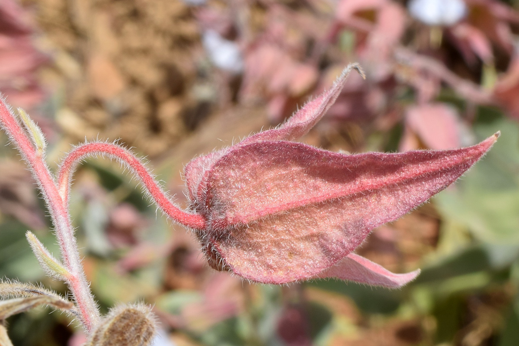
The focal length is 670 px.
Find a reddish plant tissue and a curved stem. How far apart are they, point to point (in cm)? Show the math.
Reddish plant tissue: pixel (309, 200), depth ≈ 5.5 cm
Curved stem: pixel (137, 172), depth ≈ 5.5 cm
Gap across the image ≈ 1.4 cm
Depth gap = 5.5 - 5.5 = 0.0 cm
Distance = √(gap across the image² + depth gap²) = √(1.4² + 0.0²) = 1.4 cm
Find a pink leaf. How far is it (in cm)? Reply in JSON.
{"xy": [366, 273], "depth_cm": 5.7}
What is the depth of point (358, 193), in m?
0.054
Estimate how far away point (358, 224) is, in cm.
5.4
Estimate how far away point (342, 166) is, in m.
0.054
